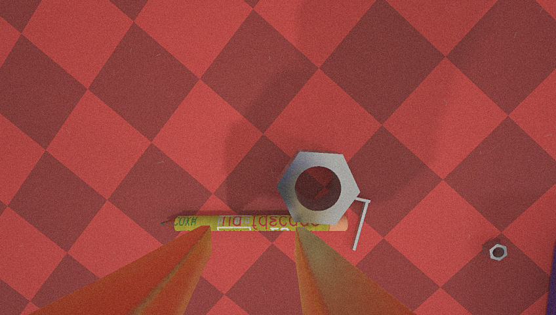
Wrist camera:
Query: What horizontal-and-vertical displacement aligns the gripper with the hex key at (360, 220)? Use a full sentence.
Result: Centering the claw on the hex key at (360, 220) means moving it 0.065 meters to the right and 0.000 meters up.
Query: How far across, left or right, is point (349, 134) from the jaws? Use a full sentence.
Result: The left/right gap between the gripper fingers and point (349, 134) measures 0.056 meters to the right.
Query: Does the end effector need a leftward or rightward shift to align with point (383, 47)? Tell me briefly.
Result: Relative to the gripper, point (383, 47) is on the right.
Query: How far ahead along the tool axis is the nut at (497, 252) from the TCP? Use a full sentence.
Result: Looking down the gripper's axis, the fingertips are behind the nut at (497, 252) by 0.017 meters.
Query: What is the lateral distance, with direction, from the gripper tips to the nut at (323, 205)? Use a full sentence.
Result: The lateral shift required before the jaws line up with the nut at (323, 205) is 0.039 meters to the right.
Query: In which direction and by how much should the end effector translate sideways to align with the nut at (497, 252)? Use a full sentence.
Result: Taken left-right from the claw, the nut at (497, 252) is located 0.150 meters to the right.
Query: Which way is the pen at (250, 223) from the fingertips, left or right, and how far? Use a full sentence.
Result: The lateral move that lines the hand up with the pen at (250, 223) is 0.004 meters to the left.
